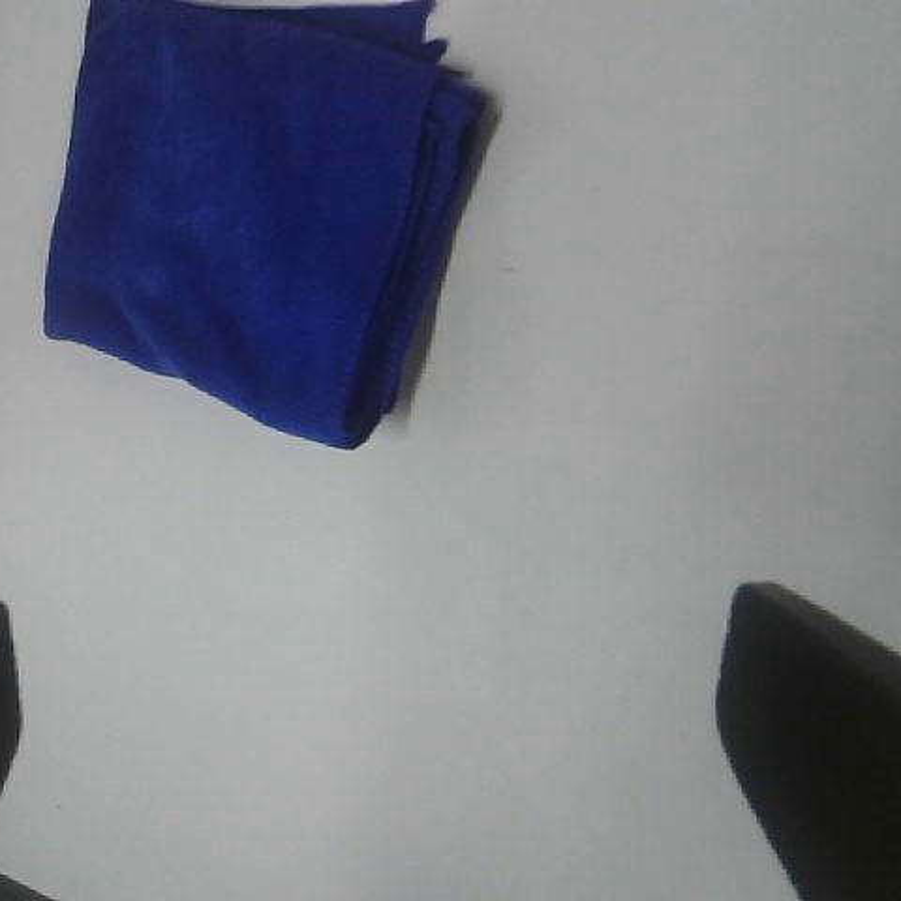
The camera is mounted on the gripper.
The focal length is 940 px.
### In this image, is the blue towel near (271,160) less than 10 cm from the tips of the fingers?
no

